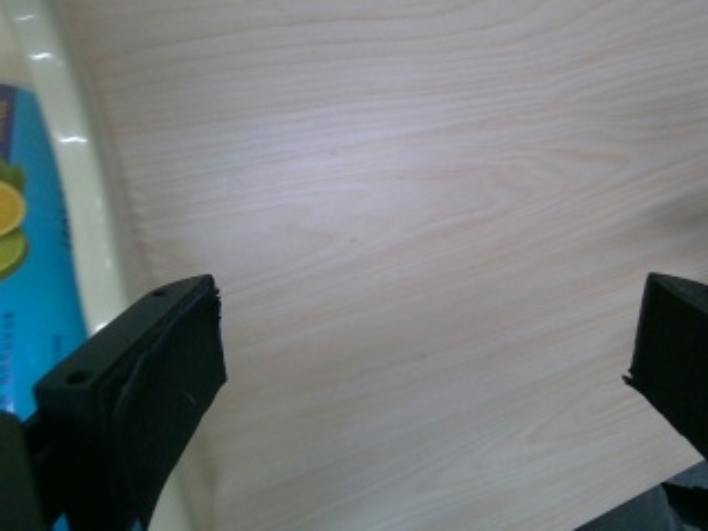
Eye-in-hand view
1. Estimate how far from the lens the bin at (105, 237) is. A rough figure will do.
13 centimeters
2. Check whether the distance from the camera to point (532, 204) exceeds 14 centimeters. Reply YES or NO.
YES
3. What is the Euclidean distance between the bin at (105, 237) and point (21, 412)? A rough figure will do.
5 centimeters
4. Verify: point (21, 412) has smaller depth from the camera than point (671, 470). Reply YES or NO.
YES
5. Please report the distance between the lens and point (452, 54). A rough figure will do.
32 centimeters
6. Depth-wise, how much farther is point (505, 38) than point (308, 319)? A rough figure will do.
5 centimeters
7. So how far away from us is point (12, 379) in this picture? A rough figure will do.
13 centimeters
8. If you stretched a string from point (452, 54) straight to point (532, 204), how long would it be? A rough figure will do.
12 centimeters
